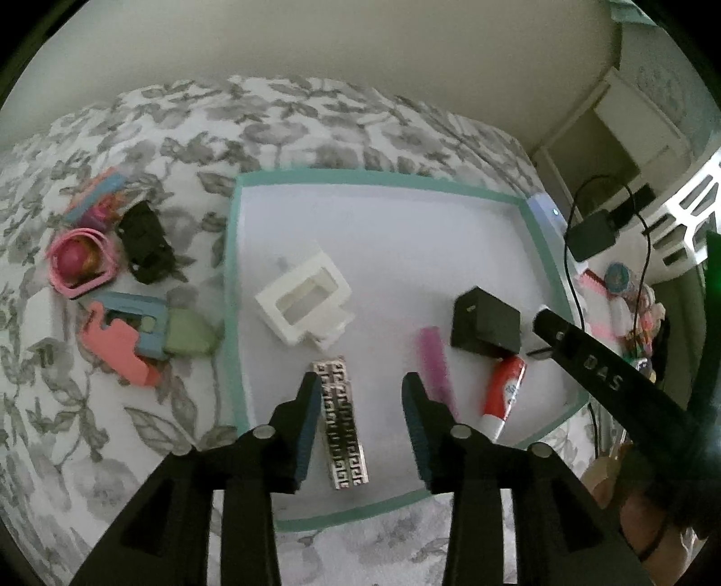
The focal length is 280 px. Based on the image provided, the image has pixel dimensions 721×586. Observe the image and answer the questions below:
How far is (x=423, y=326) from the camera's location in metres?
0.203

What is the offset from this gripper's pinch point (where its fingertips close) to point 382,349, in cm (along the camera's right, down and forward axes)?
(1.6, -0.8, 5.9)

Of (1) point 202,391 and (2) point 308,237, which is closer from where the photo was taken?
(1) point 202,391

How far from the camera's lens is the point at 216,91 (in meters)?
0.243

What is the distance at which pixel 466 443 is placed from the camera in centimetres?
7.1

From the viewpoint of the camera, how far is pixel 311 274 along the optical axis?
16.1cm

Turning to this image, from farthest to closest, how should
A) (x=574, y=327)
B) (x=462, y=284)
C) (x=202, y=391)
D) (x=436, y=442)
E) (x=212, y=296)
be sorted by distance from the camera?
(x=462, y=284), (x=212, y=296), (x=202, y=391), (x=574, y=327), (x=436, y=442)

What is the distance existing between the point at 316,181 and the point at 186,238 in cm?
11.2

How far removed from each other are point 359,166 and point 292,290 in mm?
154

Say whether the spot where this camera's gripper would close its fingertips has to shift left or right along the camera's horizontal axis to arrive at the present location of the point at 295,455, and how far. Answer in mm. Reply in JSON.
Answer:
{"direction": "left", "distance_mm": 18}

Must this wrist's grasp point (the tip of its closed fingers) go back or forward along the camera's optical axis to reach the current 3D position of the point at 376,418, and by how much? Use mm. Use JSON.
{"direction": "forward", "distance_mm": 42}

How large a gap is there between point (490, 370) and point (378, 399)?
0.331ft

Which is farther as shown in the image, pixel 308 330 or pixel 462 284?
pixel 462 284

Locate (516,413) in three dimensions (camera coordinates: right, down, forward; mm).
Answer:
(137, 90, 202)

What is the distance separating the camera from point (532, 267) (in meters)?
0.264

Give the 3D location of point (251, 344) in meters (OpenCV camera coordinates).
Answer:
(-0.069, 0.022, 0.168)

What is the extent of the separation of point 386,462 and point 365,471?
0.078ft

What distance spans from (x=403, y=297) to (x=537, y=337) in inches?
4.68

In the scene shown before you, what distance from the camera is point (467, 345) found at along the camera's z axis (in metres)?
0.193

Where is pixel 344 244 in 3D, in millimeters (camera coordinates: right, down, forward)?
(-11, -50, 208)

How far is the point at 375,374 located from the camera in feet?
0.599

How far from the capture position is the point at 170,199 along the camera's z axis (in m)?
0.185

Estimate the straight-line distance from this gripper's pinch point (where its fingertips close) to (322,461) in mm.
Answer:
70

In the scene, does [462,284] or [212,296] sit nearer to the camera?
[212,296]

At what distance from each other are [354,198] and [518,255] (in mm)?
186

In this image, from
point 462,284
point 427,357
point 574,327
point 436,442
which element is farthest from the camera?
point 462,284

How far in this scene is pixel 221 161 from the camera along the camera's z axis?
20.7 centimetres
